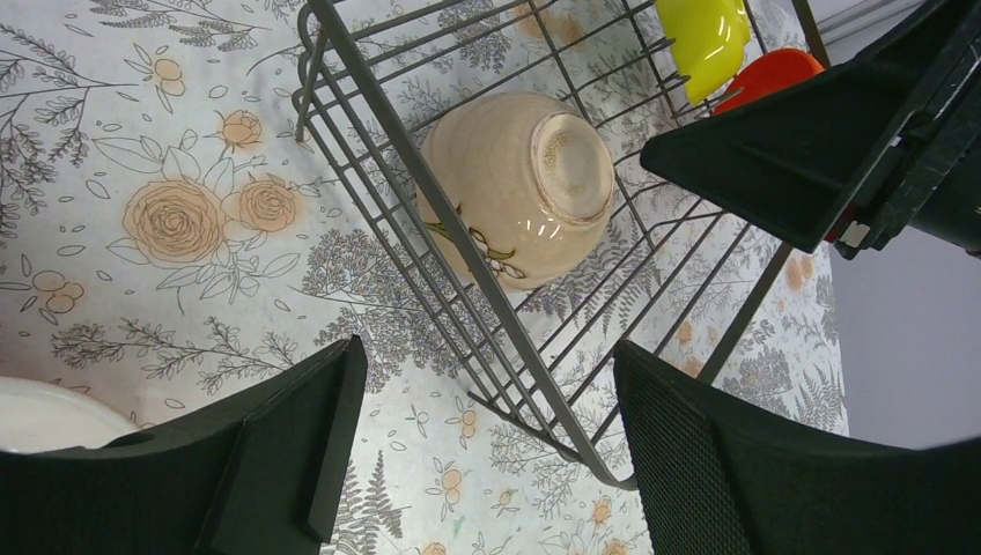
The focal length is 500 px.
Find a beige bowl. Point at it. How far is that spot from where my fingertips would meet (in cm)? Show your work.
Where the fingertips would meet: at (485, 345), depth: about 14.9 cm
Beige bowl: at (516, 155), depth: about 24.1 cm
Forward = object depth - fingertip depth = 24.1 - 14.9 = 9.2 cm
Right of the fingertips: about 1.4 cm
Down from the fingertips: about -8.0 cm
Total distance = sqrt(forward^2 + right^2 + down^2) = sqrt(9.2^2 + 1.4^2 + (-8.0)^2) = 12.3 cm
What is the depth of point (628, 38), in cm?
44.3
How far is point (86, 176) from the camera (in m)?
0.208
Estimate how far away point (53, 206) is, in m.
0.200
